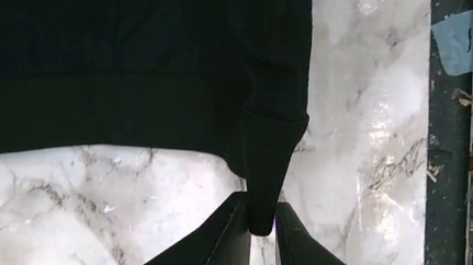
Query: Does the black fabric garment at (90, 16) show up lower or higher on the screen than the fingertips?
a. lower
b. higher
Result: b. higher
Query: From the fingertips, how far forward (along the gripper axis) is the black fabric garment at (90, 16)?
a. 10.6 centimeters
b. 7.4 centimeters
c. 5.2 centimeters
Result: a. 10.6 centimeters
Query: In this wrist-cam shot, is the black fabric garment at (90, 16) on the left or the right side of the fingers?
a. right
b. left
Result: b. left
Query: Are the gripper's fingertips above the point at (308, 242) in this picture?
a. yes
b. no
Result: a. yes
